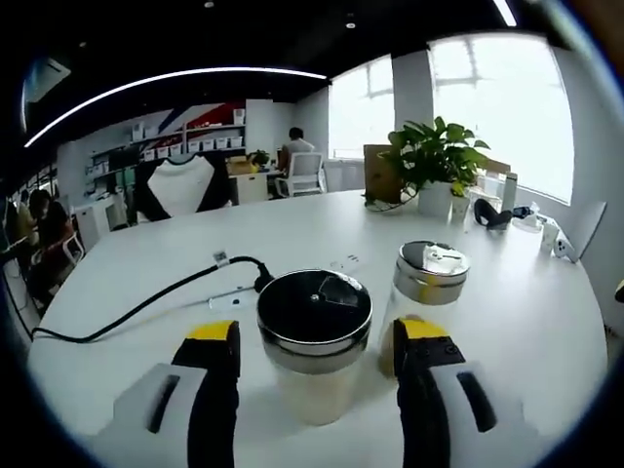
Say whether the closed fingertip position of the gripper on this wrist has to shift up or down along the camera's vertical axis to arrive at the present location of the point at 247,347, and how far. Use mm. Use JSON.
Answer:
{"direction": "down", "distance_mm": 74}

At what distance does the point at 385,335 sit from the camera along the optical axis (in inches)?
5.76

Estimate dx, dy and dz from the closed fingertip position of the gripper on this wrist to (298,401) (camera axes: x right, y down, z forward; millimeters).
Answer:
(-14, 95, 7)

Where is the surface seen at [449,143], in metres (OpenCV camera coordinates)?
(0.453, -0.303, 0.555)

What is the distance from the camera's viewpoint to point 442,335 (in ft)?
0.256

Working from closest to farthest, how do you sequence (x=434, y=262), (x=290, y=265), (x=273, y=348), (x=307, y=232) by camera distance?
(x=273, y=348) < (x=434, y=262) < (x=290, y=265) < (x=307, y=232)

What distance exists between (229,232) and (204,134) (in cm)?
447.1

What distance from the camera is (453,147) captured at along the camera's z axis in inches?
20.73

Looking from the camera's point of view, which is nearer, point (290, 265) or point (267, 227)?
point (290, 265)

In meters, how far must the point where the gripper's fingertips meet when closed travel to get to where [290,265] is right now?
0.238

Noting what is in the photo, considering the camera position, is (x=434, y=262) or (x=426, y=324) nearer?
(x=426, y=324)

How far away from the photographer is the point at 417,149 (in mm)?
606

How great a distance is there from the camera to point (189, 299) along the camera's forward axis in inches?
9.77

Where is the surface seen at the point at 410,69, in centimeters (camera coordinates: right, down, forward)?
(121.1, -212.5, 185.8)

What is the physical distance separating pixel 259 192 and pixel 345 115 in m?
2.191

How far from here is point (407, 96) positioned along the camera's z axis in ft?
6.814

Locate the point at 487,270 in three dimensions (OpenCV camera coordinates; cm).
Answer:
(34.5, 7.9, 30.7)

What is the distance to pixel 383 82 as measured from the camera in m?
2.382

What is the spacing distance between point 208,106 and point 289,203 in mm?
4650

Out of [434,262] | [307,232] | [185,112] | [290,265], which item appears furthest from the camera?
[185,112]

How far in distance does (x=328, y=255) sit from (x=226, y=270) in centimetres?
19.2

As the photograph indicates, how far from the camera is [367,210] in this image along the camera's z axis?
723mm

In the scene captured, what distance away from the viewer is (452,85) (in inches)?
60.08

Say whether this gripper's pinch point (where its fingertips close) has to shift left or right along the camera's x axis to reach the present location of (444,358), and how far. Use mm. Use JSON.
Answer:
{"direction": "right", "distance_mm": 55}

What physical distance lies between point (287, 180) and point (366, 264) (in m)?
2.201

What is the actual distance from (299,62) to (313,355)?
4.153 m

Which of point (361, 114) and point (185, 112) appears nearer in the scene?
point (361, 114)
